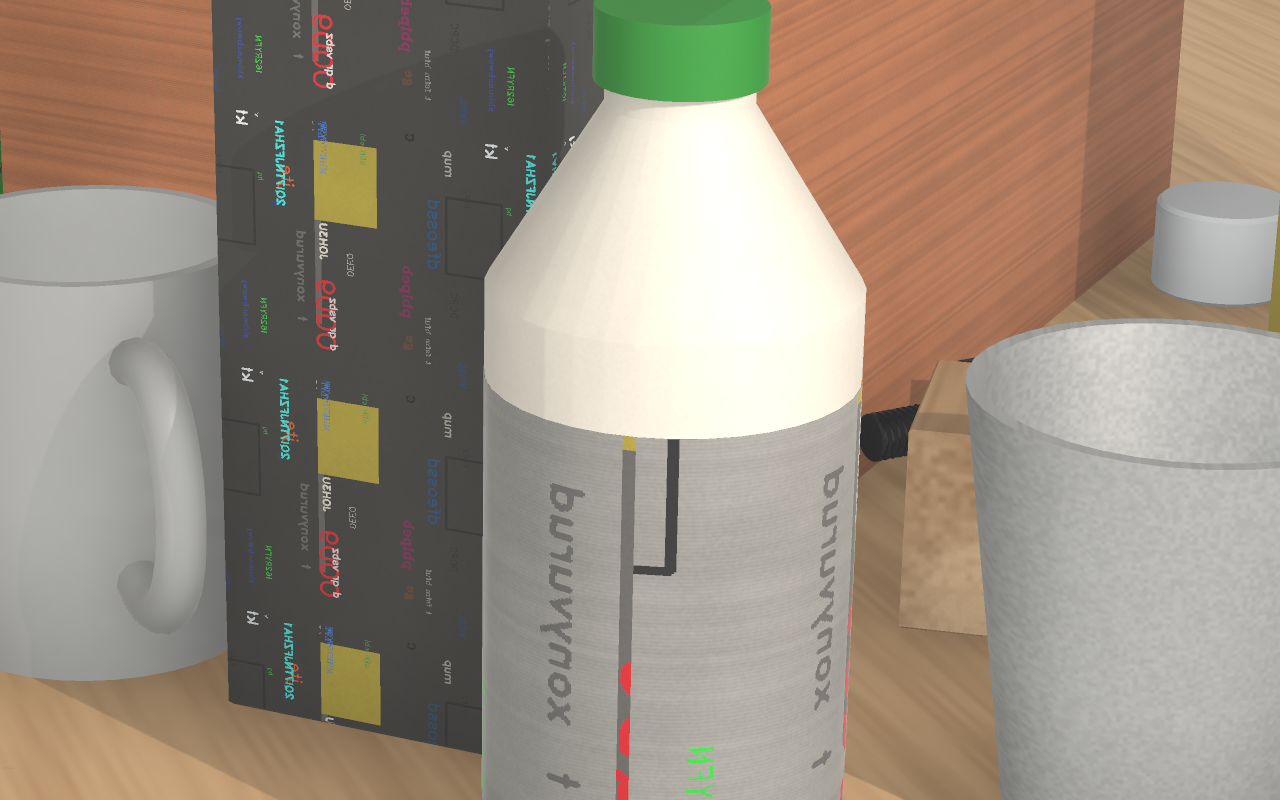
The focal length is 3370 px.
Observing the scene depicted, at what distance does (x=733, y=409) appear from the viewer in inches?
22.05

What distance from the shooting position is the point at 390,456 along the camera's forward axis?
65.1 cm

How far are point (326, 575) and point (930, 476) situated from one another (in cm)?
13.4

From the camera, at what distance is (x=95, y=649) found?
2.269 ft

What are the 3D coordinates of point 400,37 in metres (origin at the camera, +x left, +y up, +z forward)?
(0.044, 0.067, 0.621)

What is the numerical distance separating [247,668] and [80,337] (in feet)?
0.245

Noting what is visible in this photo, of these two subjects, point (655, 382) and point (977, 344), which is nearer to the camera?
point (655, 382)

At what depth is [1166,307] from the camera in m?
0.933

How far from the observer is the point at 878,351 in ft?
2.641

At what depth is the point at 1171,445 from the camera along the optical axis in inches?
25.70

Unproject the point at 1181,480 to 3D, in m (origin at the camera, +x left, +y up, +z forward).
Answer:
(-0.093, -0.014, 0.578)

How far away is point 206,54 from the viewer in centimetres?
77.4

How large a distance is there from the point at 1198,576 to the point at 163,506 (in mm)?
199

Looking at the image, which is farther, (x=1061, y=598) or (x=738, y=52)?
(x=1061, y=598)

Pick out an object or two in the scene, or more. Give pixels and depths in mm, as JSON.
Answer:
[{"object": "cylinder", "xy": [1216, 243], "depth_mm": 927}]

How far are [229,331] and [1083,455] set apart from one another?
174 millimetres

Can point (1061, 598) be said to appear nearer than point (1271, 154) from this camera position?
Yes

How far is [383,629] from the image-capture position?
0.664 metres
